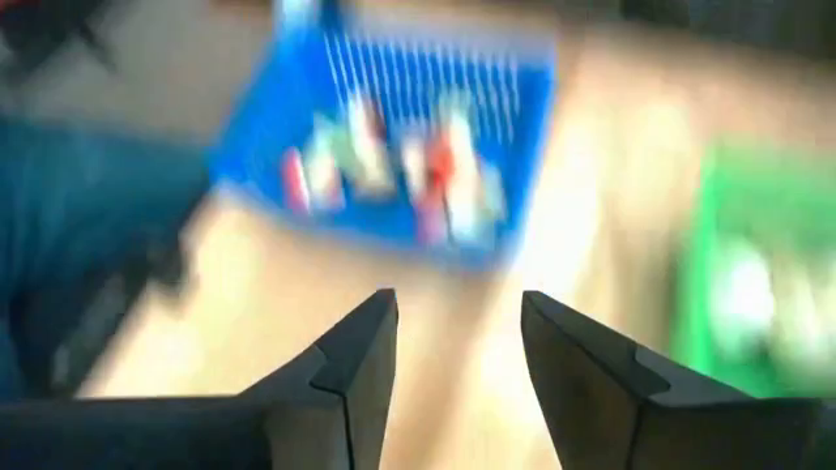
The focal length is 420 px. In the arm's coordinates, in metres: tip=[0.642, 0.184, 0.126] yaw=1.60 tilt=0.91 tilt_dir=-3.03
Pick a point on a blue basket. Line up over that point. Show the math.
Blue basket: pixel (393, 136)
Spot straight below the gripper: (466, 396)
Error right in the image ≈ -0.036 m
Error up in the image ≈ 0.149 m
Image right, in the arm's axes = (cos(yaw), sin(yaw)) = (cos(1.60), sin(1.60)) = (-0.029, 1.000)
Image up, in the arm's axes = (-sin(yaw), cos(yaw)) = (-1.000, -0.029)
Move = error right × image right + error up × image up = -0.036 × (-0.029, 1.000) + 0.149 × (-1.000, -0.029) = (-0.148, -0.040) m
Goal = tip + move = (0.642, 0.184) + (-0.148, -0.040) = (0.494, 0.144) m
Length of the move = √((-0.148)² + (-0.040)²) = 0.153 m
Lined up already (within 0.02 m)? 0.153 ≥ 0.02, so no
